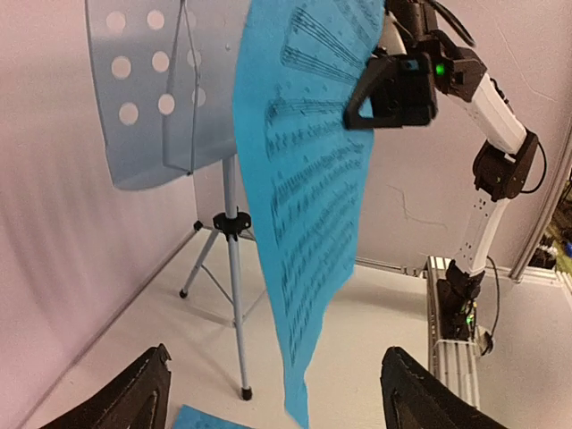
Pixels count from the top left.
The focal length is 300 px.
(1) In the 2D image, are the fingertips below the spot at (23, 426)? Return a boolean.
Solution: False
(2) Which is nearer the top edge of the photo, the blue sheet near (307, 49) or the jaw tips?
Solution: The blue sheet near (307, 49)
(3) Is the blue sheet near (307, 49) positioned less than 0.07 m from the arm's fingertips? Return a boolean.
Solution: False
